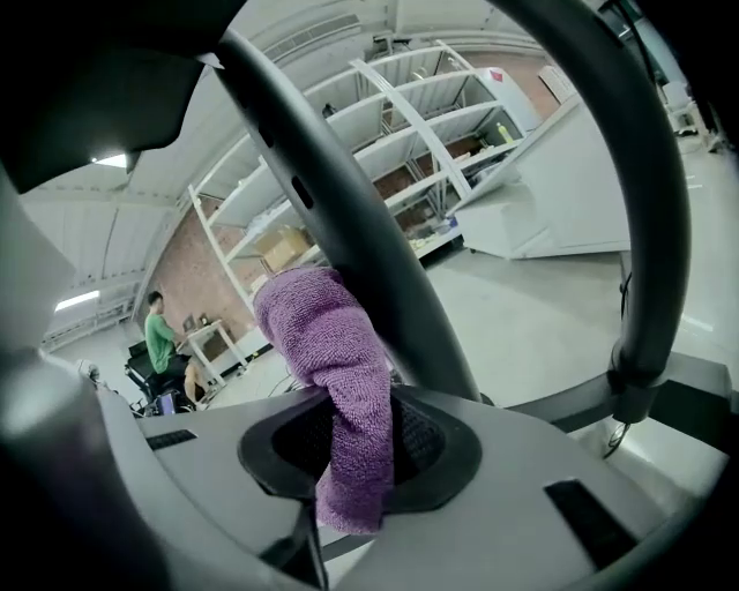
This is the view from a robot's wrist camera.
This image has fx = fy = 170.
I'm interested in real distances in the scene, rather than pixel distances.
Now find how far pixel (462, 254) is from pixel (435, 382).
Roughly 1316 mm in a straight line.
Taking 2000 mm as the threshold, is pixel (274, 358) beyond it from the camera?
no
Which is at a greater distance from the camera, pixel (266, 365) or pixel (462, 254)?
Pixel (266, 365) is the farther one.
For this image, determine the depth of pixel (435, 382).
117 mm from the camera.
